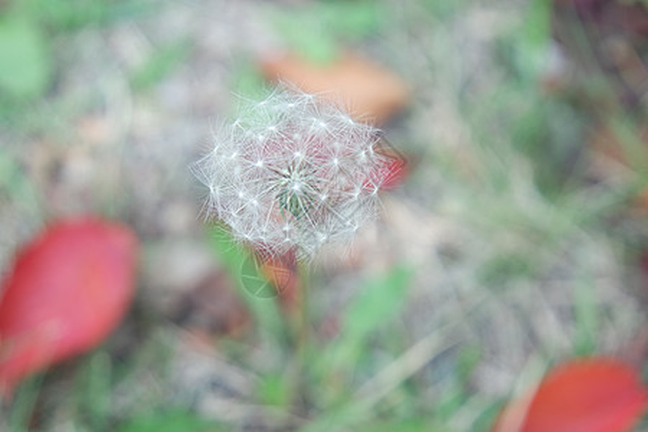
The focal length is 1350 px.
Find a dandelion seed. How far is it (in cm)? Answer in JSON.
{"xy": [294, 173], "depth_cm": 28.3}
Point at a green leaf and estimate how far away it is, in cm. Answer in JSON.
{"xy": [370, 314], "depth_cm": 34.6}
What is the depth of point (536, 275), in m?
0.370
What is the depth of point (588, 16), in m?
0.379
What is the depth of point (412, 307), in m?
0.366
